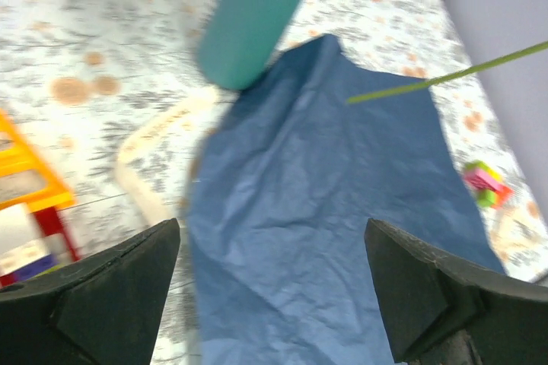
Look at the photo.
Input: Horizontally in the photo, is the path from the blue paper at (317, 163) to the toy to the right or to the left?
Output: left
Input: To be at the toy, must the blue paper at (317, 163) go farther from the camera or closer to it?
Output: closer
Input: Toward the toy in the image: is the blue paper at (317, 163) moved up or down?
Output: down
